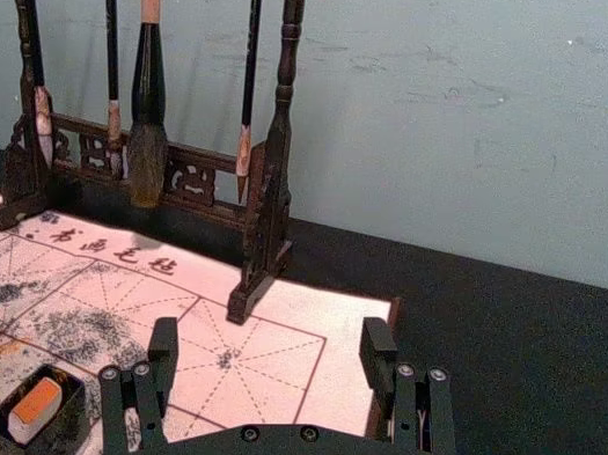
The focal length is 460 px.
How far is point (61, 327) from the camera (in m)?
0.313
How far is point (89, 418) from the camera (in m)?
0.252
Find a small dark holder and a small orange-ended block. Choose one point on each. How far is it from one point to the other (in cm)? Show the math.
Small dark holder: at (61, 437), depth ~ 20.9 cm
Small orange-ended block: at (36, 408), depth ~ 18.1 cm
Gap across the image ~ 2.7 cm
Depth gap = 20.9 - 18.1 = 2.8 cm
Straight-line distance = sqrt(gap across the image**2 + depth gap**2) = sqrt(2.7**2 + 2.8**2) = 3.9 cm
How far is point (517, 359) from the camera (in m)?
0.316
